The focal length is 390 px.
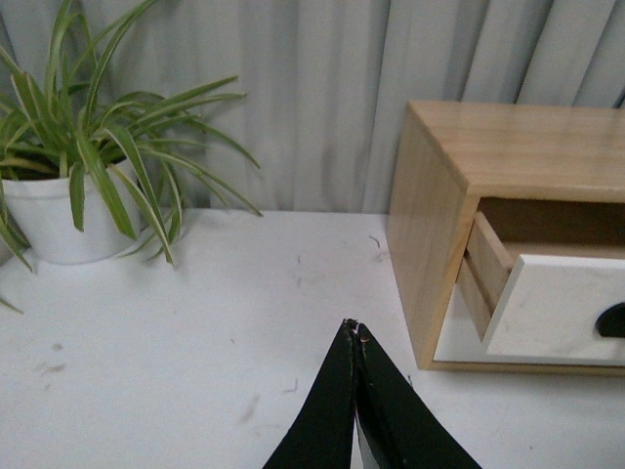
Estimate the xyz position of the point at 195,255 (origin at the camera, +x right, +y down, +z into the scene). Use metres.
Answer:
(-0.167, 0.022, 0.560)

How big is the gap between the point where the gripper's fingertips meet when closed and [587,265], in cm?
19.3

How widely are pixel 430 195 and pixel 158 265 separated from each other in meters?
0.37

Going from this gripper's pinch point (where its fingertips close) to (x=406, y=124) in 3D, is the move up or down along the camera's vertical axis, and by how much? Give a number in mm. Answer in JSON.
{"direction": "up", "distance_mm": 171}

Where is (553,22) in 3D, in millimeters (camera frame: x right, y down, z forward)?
(304, -275, 488)

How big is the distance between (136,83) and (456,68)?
45.4cm

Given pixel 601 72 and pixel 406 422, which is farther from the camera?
pixel 601 72

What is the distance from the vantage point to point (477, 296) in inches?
11.51

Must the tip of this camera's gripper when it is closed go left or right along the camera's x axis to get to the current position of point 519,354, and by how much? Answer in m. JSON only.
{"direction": "right", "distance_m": 0.133}

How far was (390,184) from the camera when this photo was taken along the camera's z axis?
639 mm

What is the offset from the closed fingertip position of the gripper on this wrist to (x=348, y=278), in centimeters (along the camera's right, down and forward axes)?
(4.0, 3.1, 43.0)

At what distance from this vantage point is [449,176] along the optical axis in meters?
0.33

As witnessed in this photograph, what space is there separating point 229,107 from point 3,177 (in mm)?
295

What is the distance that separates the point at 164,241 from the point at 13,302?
205 mm

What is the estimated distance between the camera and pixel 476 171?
0.30m

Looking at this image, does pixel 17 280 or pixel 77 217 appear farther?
pixel 17 280

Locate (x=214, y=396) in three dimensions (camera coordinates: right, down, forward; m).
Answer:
(-0.094, 0.149, 0.372)

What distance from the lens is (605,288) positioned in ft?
0.76

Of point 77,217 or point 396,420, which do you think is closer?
point 396,420

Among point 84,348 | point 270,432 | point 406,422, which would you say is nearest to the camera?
point 406,422

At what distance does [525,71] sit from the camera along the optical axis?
1.785 ft

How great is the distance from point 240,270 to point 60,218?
0.759 feet

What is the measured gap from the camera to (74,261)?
0.52 metres

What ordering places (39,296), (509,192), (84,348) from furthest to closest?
(39,296), (84,348), (509,192)

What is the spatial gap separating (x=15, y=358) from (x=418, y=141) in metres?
0.49

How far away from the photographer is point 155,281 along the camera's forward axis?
509 mm

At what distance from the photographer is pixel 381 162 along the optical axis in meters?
0.61
